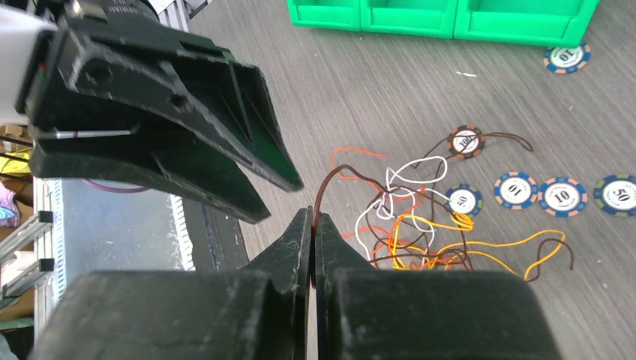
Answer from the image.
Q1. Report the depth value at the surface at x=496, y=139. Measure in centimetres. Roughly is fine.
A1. 36 cm

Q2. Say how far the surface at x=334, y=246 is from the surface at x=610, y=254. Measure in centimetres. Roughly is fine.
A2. 33 cm

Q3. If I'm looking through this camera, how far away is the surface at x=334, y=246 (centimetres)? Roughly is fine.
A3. 10 cm

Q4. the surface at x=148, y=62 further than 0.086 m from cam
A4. yes

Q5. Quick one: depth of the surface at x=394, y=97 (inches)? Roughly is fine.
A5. 17 in

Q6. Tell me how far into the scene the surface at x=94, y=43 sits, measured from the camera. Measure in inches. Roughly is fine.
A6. 5 in

